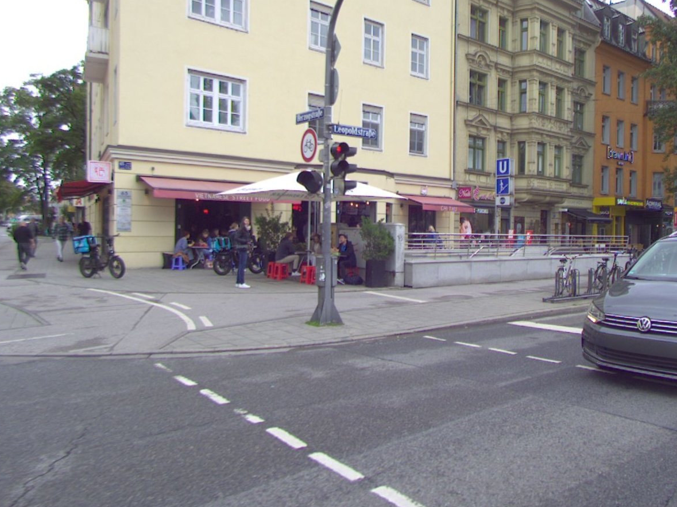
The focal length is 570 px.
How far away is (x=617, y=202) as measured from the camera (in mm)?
35747

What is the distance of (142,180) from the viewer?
64.1ft

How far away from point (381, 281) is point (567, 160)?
2221cm

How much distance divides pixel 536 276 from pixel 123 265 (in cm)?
1229

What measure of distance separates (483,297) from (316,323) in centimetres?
500

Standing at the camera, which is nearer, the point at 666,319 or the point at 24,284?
the point at 666,319

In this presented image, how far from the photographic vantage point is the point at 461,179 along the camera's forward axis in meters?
28.7

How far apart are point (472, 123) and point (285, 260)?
16586 mm

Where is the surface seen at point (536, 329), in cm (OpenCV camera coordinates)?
(329, 122, 924)

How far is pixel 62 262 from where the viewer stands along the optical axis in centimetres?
2172

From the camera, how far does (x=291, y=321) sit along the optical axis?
9.66 metres

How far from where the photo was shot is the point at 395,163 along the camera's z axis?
26.1 m

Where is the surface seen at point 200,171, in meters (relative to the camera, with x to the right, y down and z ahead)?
(-4.84, -2.80, 20.69)

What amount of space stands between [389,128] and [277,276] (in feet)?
38.2

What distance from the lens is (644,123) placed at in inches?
1572

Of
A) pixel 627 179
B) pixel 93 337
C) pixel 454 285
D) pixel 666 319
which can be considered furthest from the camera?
pixel 627 179

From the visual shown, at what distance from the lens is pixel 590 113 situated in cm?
3550

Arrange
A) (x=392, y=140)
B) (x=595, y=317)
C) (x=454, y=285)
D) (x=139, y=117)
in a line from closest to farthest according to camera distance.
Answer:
(x=595, y=317)
(x=454, y=285)
(x=139, y=117)
(x=392, y=140)

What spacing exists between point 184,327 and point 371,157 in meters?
17.5

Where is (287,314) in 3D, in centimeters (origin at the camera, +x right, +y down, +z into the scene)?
(-87, 103, 1028)

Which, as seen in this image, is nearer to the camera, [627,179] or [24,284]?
[24,284]

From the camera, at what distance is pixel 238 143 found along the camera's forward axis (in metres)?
21.6

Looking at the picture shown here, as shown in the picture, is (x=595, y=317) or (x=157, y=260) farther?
(x=157, y=260)
